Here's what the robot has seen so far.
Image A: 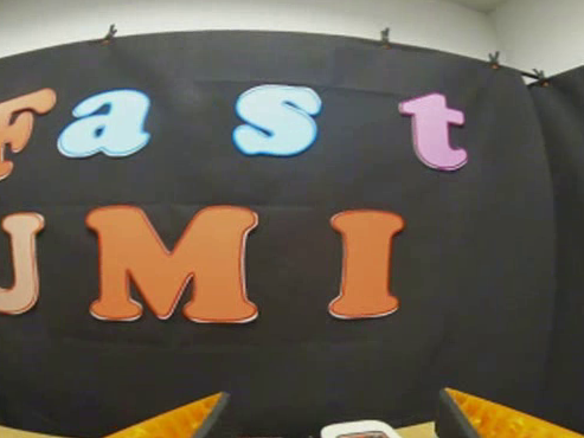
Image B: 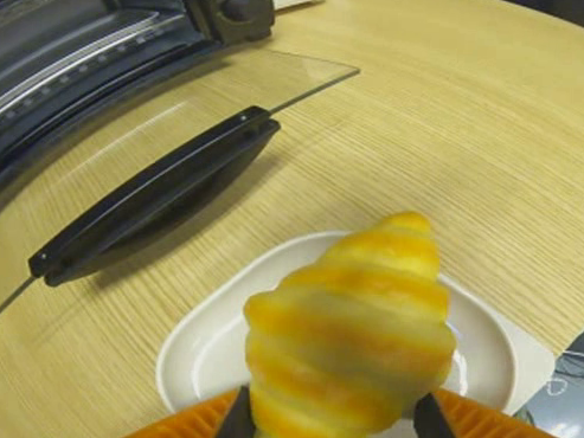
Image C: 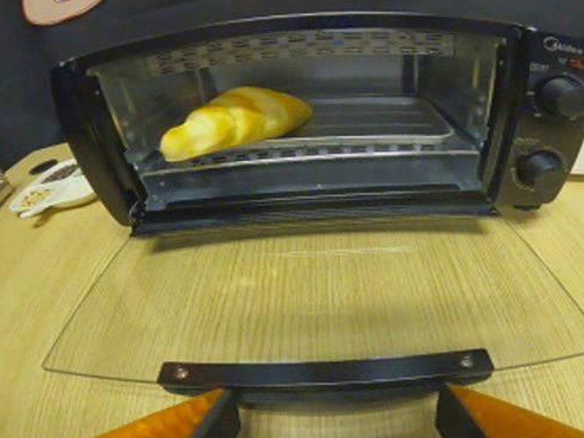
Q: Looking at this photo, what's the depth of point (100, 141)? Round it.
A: Maybe 27 centimetres.
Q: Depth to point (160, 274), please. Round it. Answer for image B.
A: It's 22 centimetres away.
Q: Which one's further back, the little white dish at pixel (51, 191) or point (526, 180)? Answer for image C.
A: It's the little white dish at pixel (51, 191).
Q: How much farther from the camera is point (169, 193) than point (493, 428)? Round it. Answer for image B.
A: Roughly 11 centimetres farther from the camera.
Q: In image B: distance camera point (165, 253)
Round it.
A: Close to 23 centimetres.
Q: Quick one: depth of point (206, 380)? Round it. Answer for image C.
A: Somewhere near 16 centimetres.
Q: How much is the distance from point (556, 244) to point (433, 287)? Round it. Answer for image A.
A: Around 50 centimetres, point to point.
